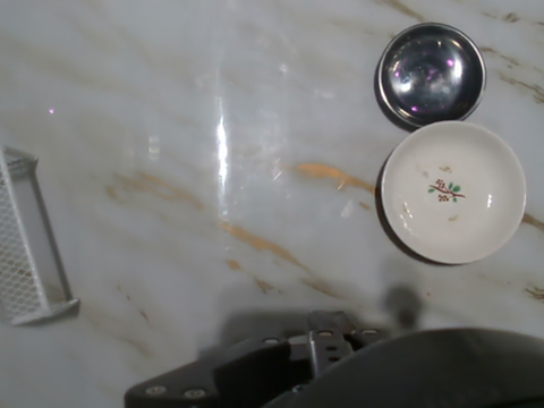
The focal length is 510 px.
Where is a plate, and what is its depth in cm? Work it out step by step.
Position in the image: (453, 179)
Edge pixels: (381, 192), (525, 192)
Apparent size = 525 - 381 = 144 px
Actual size ≈ 10.1 cm
Distance = focal length · actual size / apparent size = 510 · 10.1 / 144 = 35.8 cm
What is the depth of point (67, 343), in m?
0.38
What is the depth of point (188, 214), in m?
0.39
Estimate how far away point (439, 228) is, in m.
0.38
